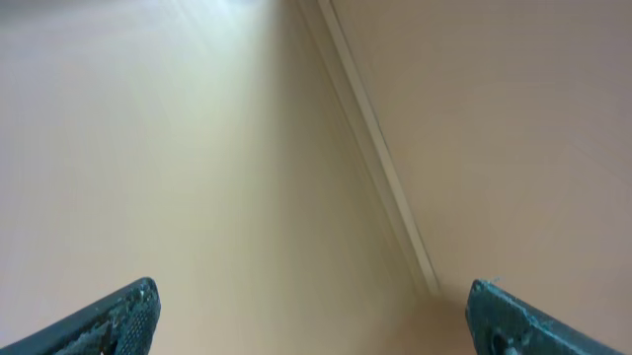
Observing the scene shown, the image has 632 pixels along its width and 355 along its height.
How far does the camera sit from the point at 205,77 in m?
0.460

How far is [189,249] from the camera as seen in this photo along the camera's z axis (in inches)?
18.29

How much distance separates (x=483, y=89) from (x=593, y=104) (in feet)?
0.379

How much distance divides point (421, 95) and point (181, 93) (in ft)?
1.158

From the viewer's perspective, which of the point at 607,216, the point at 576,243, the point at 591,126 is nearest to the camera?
the point at 591,126

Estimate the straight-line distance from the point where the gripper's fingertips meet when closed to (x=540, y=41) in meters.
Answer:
0.394

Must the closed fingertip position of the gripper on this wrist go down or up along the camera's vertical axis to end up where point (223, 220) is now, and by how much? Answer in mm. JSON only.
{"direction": "down", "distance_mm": 32}

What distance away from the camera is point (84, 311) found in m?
0.070

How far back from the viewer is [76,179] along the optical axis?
15.05 inches

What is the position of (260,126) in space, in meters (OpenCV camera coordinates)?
(-0.084, -0.080, 0.514)

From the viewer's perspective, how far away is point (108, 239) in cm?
40.5

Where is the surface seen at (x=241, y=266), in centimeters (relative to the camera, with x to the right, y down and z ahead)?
(-11.5, 14.5, 51.3)

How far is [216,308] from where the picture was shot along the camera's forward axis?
494 mm

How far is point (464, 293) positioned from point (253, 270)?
1.433ft

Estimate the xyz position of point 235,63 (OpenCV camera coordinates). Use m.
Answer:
(-0.117, -0.171, 0.483)

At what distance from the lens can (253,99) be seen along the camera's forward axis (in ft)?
1.649

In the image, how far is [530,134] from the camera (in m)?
0.400

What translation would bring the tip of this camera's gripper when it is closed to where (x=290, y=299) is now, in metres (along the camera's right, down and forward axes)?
(-0.039, 0.184, 0.475)

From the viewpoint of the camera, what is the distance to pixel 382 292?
27.54 inches

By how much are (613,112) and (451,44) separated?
18.9 cm

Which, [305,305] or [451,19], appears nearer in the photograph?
[451,19]

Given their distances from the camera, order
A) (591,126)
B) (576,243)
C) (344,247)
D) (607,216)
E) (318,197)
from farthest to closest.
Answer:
(344,247) > (318,197) > (576,243) > (607,216) > (591,126)

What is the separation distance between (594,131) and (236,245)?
48.5 centimetres

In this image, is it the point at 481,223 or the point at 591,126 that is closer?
the point at 591,126

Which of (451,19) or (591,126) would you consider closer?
(591,126)

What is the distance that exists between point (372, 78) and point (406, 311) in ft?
1.645

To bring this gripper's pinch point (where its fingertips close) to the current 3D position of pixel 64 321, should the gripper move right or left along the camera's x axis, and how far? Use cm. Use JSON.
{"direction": "left", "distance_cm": 5.1}
